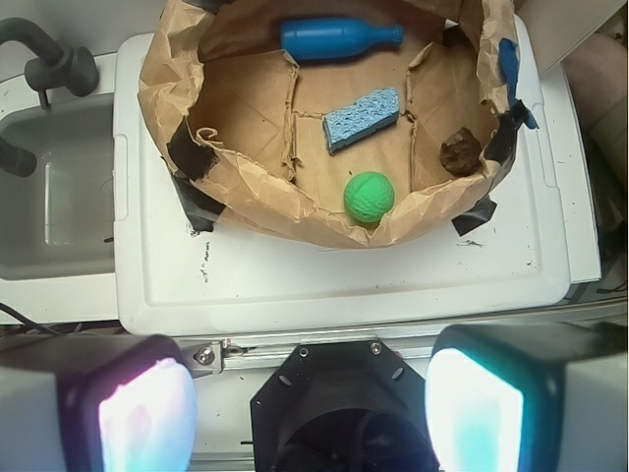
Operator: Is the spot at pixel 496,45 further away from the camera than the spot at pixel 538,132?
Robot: No.
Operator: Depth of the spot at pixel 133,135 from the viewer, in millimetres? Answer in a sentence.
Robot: In camera coordinates, the spot at pixel 133,135 has a depth of 307 millimetres.
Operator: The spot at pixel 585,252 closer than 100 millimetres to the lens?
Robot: No.
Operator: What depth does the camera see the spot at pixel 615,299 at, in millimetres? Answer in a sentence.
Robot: Along the camera's viewing axis, the spot at pixel 615,299 is 287 millimetres out.
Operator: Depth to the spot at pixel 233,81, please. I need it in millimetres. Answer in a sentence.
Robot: The distance between the lens and the spot at pixel 233,81 is 301 millimetres.
